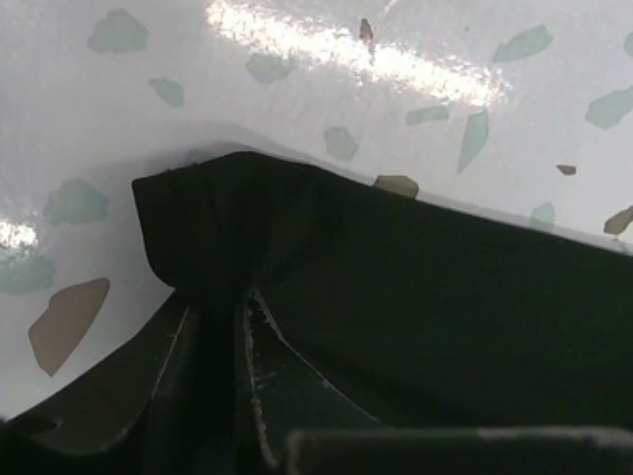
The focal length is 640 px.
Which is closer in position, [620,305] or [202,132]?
[202,132]

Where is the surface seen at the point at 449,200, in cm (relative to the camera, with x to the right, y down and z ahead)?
(3.2, -0.9, 16.0)

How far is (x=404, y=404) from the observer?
0.579 ft

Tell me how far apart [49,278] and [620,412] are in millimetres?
164

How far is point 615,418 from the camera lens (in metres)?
0.20

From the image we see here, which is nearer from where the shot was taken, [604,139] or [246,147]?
[246,147]

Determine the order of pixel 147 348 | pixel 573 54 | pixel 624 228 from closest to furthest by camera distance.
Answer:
pixel 147 348, pixel 573 54, pixel 624 228

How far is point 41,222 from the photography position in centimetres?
13.5

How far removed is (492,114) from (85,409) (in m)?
0.12

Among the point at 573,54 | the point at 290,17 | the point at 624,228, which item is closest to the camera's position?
the point at 290,17

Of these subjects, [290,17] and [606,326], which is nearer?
[290,17]

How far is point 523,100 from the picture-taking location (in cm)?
15.6

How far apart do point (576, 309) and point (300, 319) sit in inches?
3.04

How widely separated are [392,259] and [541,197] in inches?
1.63

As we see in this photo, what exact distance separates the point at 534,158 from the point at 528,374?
0.06 meters

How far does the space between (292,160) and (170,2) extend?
0.143ft

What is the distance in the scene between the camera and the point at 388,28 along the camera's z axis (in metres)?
0.14

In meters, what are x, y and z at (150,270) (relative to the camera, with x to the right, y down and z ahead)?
(-0.039, 0.008, 0.145)

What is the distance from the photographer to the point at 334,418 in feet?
0.26

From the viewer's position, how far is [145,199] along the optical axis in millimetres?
138

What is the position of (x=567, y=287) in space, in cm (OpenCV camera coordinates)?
(6.6, 1.3, 17.7)

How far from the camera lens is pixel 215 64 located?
0.13 meters

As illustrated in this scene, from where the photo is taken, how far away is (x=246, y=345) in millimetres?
104
